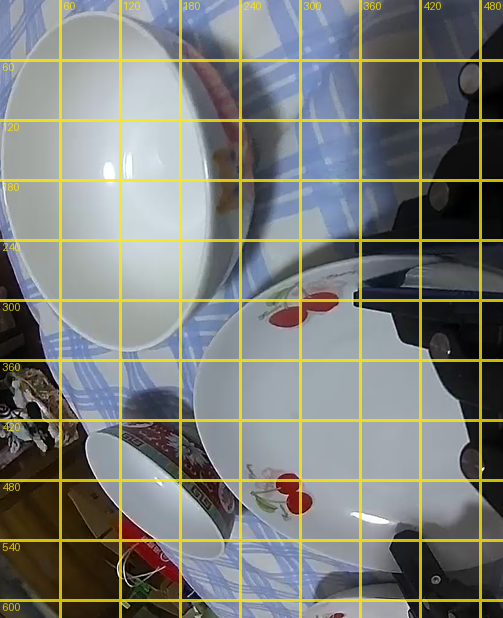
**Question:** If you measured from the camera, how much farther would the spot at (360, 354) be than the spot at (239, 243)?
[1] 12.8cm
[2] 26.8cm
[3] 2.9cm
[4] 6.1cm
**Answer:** 3

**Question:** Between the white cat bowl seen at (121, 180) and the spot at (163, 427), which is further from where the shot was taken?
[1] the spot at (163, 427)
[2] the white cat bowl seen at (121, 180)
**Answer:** 1

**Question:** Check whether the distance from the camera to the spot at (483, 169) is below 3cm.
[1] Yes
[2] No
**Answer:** 2

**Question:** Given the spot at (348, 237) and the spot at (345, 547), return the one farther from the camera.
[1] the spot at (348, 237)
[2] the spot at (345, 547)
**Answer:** 2

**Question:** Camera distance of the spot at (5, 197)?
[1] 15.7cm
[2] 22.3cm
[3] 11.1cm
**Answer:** 1

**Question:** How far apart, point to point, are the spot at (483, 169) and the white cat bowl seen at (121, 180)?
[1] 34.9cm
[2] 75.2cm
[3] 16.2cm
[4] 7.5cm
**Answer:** 3

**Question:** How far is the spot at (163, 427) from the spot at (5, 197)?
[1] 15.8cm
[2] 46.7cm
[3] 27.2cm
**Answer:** 1

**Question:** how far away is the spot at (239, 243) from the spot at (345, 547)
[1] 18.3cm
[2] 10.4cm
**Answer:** 1

